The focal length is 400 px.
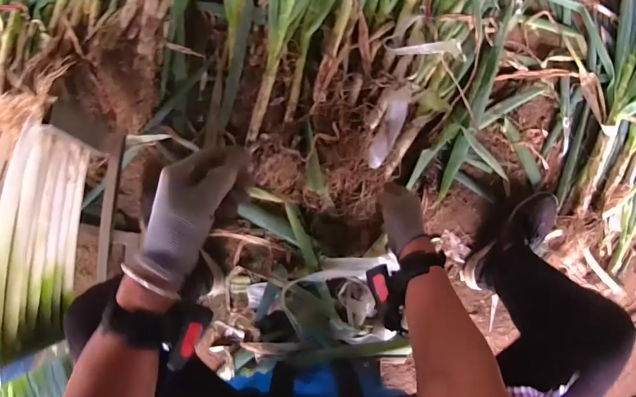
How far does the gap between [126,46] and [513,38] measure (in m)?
0.80

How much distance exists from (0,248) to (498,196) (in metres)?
0.85

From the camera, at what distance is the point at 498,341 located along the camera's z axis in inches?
28.81

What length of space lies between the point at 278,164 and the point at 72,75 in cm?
46.5

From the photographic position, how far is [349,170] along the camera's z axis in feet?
2.28

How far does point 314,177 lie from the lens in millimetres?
687

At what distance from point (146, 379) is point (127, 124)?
540mm

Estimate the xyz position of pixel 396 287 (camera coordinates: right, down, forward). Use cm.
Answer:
(9.4, 11.0, 46.5)

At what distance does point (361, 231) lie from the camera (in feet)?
2.45

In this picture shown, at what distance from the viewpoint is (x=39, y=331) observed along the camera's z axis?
436 millimetres

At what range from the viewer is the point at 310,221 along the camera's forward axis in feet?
2.40

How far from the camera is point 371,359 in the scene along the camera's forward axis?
73.4 centimetres

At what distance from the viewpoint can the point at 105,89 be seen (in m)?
0.69

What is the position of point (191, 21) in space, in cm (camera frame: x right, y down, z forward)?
(-26.7, -36.7, 73.5)

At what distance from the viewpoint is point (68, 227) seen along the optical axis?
0.52 meters

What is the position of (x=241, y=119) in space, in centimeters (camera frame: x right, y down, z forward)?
(-14.1, -14.3, 70.4)

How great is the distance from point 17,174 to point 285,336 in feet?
1.75

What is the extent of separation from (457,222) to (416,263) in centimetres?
32.8
